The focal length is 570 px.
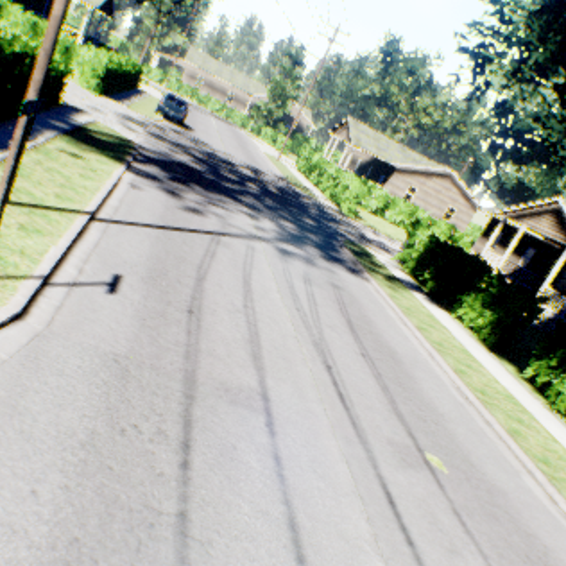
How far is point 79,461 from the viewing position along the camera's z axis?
506 centimetres

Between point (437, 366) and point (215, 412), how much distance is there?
843cm

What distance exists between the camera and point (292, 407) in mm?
8099

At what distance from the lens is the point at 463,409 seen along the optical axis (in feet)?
38.5

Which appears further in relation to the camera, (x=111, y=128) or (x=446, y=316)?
(x=111, y=128)

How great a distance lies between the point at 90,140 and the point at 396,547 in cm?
1703

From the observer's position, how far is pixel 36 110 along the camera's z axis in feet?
22.7

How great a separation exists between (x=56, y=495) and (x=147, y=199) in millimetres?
12173

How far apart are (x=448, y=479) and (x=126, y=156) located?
15474mm

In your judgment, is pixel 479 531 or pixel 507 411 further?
pixel 507 411

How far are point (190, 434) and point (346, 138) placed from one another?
2291 inches

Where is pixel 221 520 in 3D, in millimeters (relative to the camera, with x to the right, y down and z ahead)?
(-577, 2233, 5166)

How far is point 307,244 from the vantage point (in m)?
21.1

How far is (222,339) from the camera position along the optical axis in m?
9.26

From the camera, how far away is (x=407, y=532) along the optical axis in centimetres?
638

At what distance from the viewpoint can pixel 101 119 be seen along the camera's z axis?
25.3 m

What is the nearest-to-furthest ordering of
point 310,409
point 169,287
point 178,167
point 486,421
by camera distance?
point 310,409, point 169,287, point 486,421, point 178,167

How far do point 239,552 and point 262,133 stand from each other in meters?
72.2

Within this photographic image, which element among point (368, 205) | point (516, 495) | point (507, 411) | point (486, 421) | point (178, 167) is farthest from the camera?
point (368, 205)

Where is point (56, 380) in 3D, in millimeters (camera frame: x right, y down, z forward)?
(-2415, 1065, 6060)

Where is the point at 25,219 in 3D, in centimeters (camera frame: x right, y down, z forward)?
(-434, -102, 988)

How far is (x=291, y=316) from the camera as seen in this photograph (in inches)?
477

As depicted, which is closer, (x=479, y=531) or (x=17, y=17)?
(x=479, y=531)
